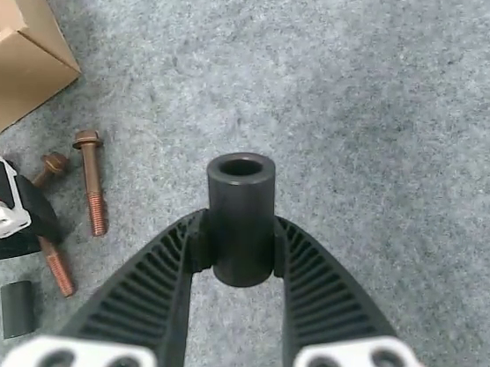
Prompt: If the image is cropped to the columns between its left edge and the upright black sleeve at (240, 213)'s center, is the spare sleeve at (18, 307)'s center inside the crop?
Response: Yes.

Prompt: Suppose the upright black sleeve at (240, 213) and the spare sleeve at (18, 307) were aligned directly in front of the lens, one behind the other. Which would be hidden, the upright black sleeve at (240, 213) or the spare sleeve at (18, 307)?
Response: The spare sleeve.

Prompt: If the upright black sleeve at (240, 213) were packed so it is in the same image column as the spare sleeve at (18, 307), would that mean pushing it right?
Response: No.

